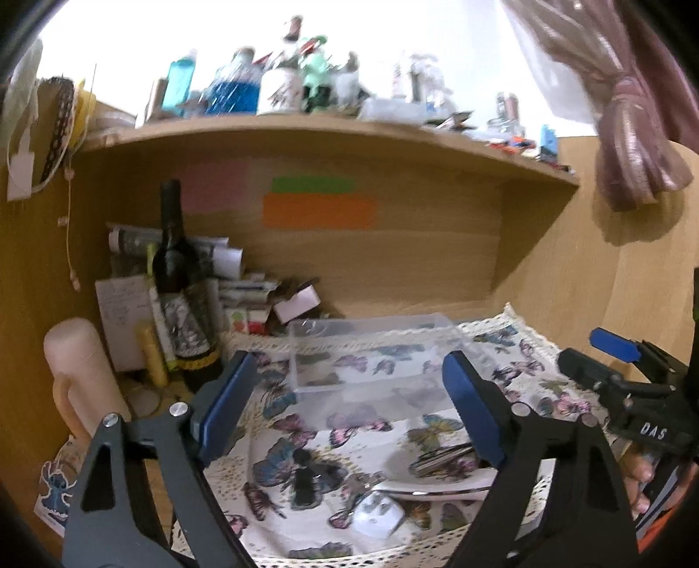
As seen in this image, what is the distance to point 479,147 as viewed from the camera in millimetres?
269

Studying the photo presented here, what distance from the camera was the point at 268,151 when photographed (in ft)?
1.198

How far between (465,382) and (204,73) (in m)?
0.603

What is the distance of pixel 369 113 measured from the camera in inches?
8.74

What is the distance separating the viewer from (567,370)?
12.5 cm

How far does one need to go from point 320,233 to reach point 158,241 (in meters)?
0.281

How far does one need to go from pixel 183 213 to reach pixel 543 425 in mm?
531

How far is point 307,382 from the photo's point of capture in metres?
0.365

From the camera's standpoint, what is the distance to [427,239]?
52.9 centimetres

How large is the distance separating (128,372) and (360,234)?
1.597 ft

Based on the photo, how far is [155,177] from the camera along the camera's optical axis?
0.370 m

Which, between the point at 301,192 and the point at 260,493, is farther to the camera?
the point at 301,192

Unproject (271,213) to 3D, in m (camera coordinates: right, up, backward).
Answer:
(-0.139, 0.121, -0.449)

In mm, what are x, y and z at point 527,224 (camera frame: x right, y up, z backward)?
(377, 123, -470)

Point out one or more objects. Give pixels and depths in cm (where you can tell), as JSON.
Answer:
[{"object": "black clip", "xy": [304, 479], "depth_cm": 21.6}, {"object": "white plug", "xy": [378, 518]}, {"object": "wine bottle", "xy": [181, 289], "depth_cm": 27.2}]

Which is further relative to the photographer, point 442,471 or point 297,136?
point 297,136

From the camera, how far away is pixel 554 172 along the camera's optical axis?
303 mm

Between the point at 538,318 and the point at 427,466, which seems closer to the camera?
the point at 427,466
